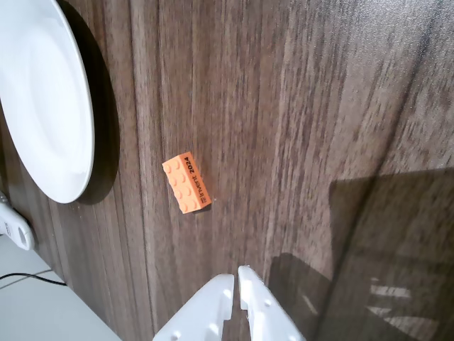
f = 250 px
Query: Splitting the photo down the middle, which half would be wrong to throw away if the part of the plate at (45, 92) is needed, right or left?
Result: left
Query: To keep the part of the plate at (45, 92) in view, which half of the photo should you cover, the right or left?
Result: right
